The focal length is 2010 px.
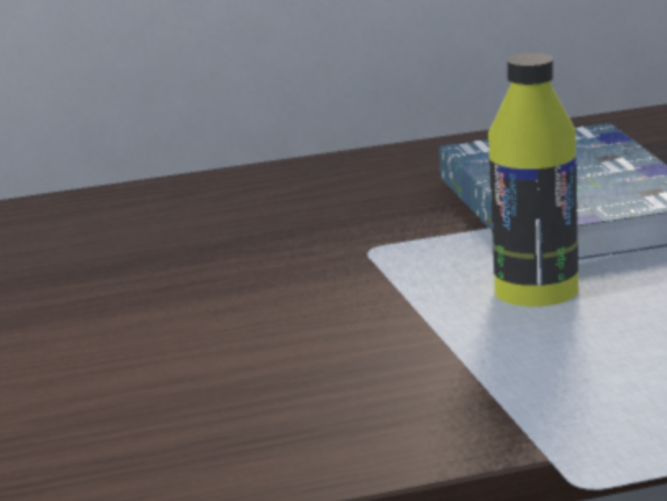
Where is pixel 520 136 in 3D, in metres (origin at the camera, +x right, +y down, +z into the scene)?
(0.120, -0.073, 1.292)

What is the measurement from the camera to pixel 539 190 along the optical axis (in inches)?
51.22

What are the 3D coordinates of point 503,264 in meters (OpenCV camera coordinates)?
(0.113, 0.009, 1.331)

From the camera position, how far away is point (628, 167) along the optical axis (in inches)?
59.18

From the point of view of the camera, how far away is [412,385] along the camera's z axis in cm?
122.8

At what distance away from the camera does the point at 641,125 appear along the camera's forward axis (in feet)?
5.530

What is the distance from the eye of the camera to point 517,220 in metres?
1.312

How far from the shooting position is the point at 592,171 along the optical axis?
4.925ft

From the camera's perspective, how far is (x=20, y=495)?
44.35 inches

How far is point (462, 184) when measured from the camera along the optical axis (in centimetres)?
152.8

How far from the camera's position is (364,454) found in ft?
3.757

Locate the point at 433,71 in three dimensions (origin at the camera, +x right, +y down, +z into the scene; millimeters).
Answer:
(88, -159, 1778)

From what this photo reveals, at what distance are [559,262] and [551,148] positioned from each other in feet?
0.264
